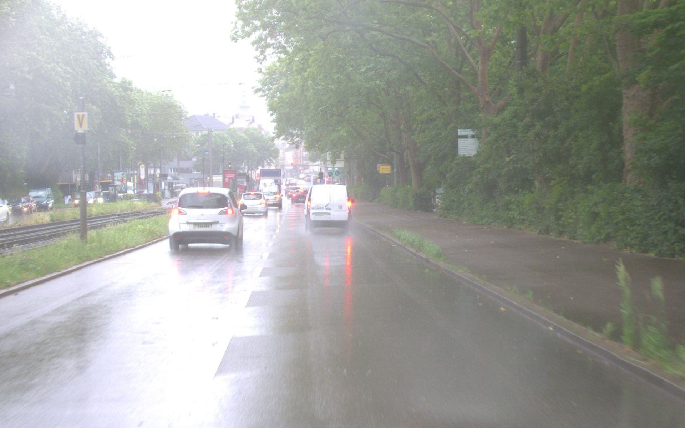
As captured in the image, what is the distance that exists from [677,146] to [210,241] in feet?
41.7

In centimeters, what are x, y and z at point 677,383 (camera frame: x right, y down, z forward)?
(258, 132, 934)

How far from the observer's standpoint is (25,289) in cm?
1825

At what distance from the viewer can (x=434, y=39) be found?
52504 mm

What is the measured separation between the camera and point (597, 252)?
25488 mm

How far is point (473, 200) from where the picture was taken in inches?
2128

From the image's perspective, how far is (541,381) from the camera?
10027 millimetres

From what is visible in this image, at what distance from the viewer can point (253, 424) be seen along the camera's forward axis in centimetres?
802

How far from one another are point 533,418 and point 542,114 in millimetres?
27457

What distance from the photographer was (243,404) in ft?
29.0

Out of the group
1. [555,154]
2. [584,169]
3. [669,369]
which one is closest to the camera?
[669,369]

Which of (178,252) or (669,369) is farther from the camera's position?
(178,252)

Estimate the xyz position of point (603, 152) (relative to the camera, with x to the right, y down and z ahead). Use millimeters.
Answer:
(6303, -1363, 29297)

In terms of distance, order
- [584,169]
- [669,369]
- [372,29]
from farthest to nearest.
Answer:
1. [372,29]
2. [584,169]
3. [669,369]

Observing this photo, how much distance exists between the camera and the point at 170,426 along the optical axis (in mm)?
7906

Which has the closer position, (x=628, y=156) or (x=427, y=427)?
(x=427, y=427)

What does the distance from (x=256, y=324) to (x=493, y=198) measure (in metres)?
34.2

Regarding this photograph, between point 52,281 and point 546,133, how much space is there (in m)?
18.1

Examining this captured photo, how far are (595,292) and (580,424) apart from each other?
29.4 feet

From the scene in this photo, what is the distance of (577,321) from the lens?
13782 mm

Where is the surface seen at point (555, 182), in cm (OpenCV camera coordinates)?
(673, -84, 3819)

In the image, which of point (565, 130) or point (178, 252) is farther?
point (565, 130)

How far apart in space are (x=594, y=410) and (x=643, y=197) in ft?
63.1
